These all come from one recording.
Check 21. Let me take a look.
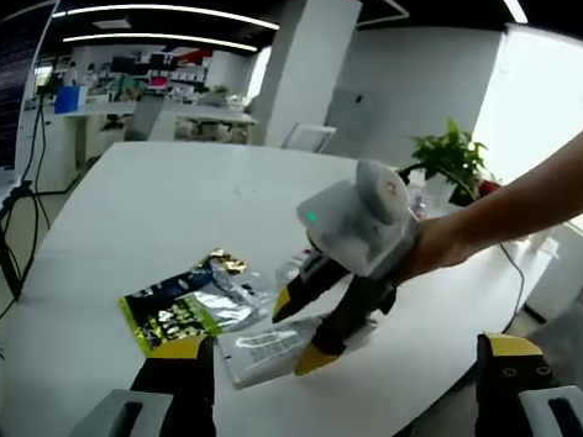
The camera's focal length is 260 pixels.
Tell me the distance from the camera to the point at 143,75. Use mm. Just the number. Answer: 4030
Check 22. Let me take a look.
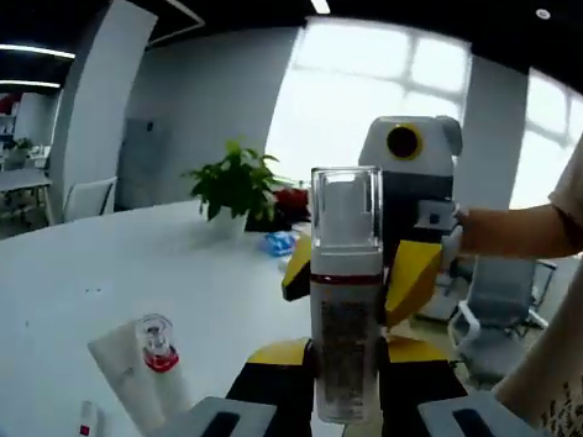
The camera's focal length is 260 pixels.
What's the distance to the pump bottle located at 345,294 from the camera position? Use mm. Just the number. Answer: 89
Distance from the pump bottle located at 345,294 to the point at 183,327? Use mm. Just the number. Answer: 481
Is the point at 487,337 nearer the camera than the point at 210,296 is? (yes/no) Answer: No
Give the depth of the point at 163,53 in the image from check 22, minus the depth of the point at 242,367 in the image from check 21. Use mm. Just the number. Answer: 2423
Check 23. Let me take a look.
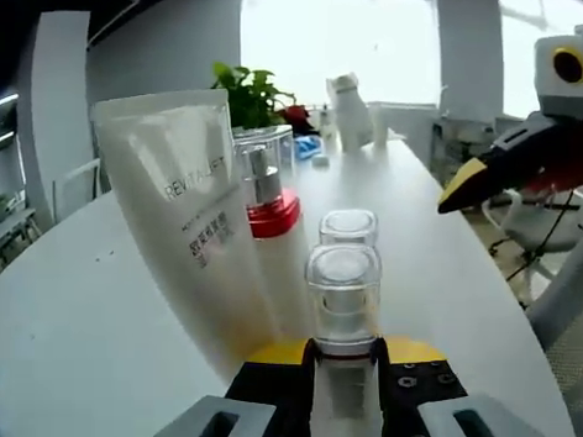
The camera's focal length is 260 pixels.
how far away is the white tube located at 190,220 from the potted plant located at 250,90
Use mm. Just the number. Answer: 872
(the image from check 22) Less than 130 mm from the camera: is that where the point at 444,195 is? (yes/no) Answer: No
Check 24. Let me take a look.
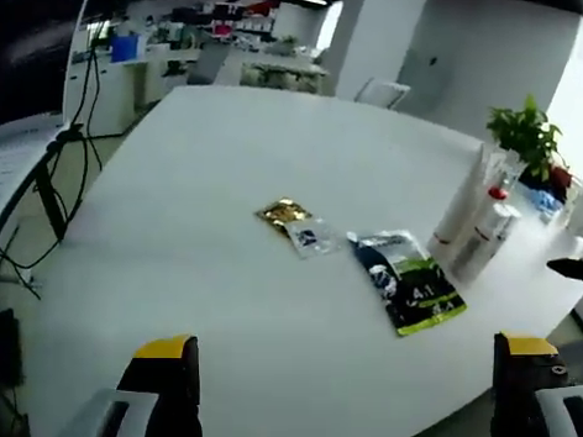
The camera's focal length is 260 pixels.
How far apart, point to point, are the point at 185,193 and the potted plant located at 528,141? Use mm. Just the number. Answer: 1144
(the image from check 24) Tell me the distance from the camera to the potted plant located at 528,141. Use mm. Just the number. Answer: 676
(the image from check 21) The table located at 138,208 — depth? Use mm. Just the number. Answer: 473
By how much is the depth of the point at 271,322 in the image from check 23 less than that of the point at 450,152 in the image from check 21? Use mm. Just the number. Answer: 848
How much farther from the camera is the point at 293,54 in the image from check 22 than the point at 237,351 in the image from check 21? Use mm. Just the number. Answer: 1980
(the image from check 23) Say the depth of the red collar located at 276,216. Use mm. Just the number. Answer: 125
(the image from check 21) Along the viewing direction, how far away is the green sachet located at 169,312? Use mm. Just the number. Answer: 270
